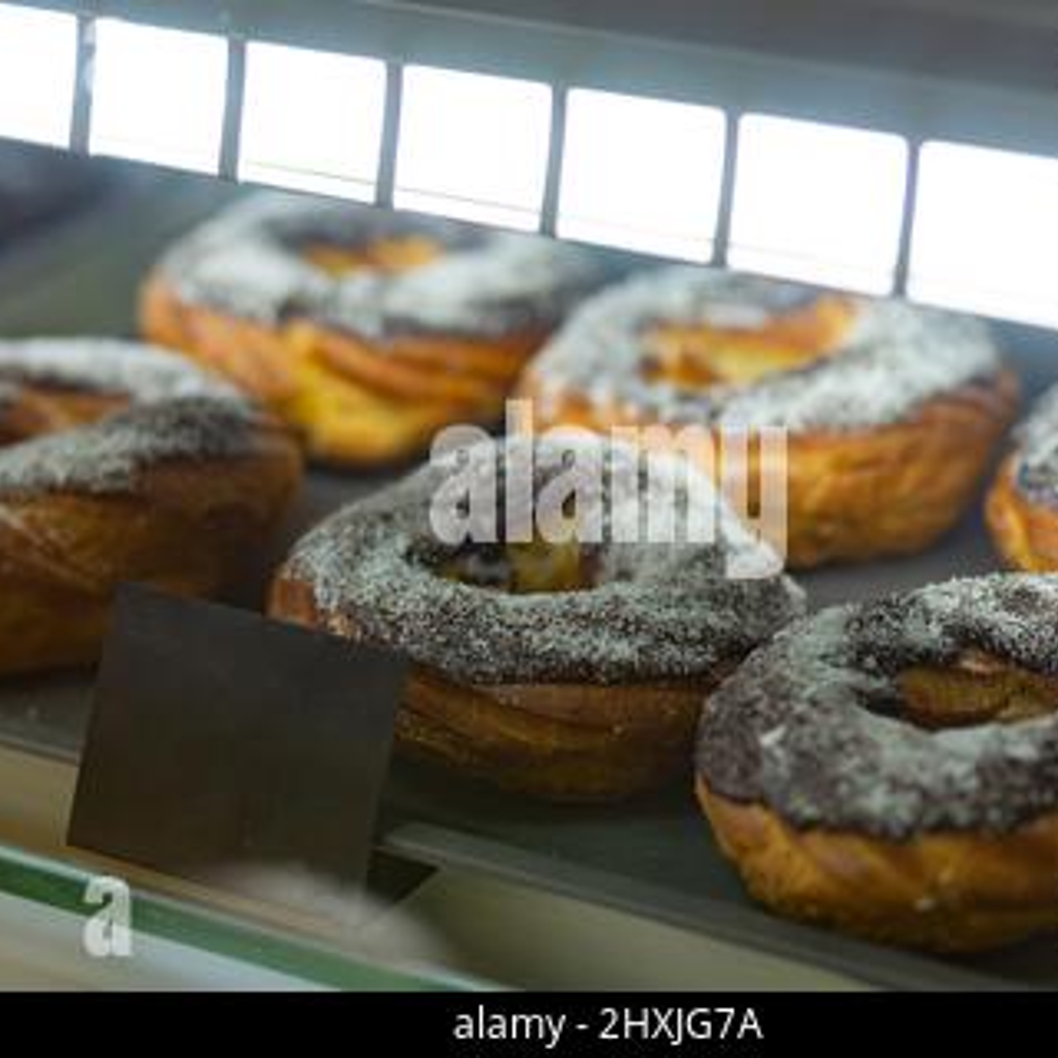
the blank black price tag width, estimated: 53 millimeters
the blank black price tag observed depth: 620 millimeters
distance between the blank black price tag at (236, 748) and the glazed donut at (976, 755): 130 millimeters
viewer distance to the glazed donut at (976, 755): 595 millimeters
